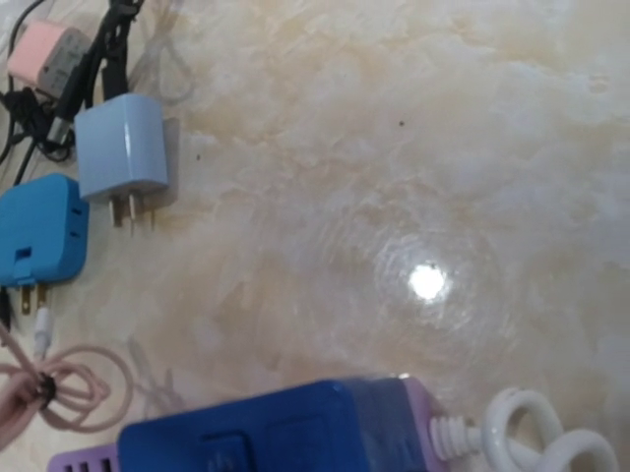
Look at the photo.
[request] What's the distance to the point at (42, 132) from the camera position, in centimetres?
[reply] I'd estimate 26.3 centimetres.
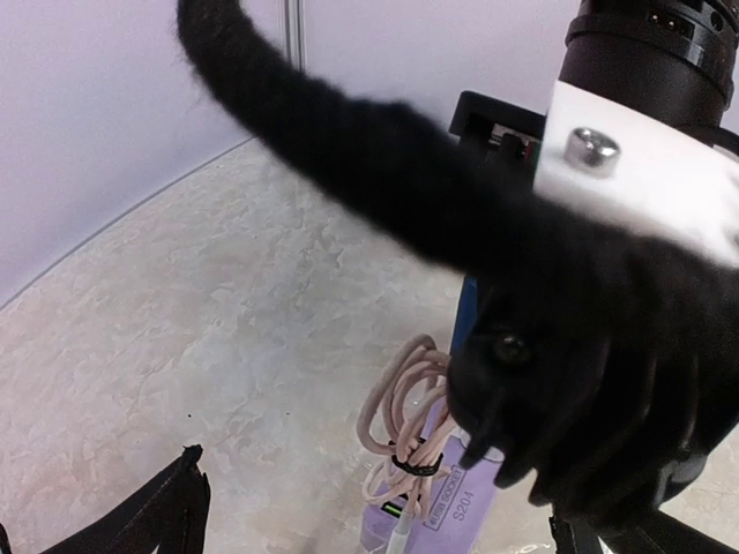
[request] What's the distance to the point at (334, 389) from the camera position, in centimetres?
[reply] I'd estimate 23.8 centimetres.
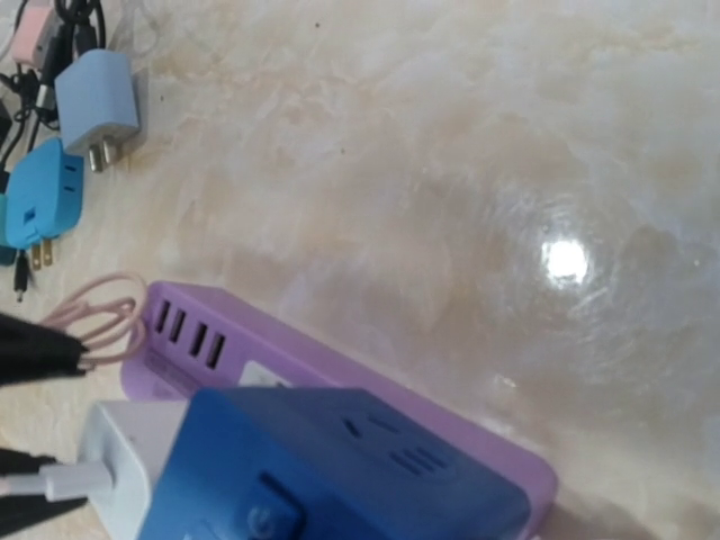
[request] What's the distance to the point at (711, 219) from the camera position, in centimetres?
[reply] I'd estimate 14.3 centimetres.
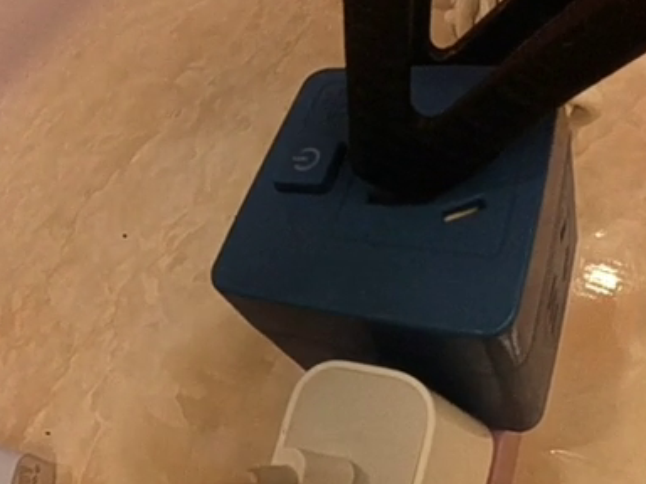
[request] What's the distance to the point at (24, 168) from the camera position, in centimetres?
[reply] I'd estimate 34.9 centimetres.
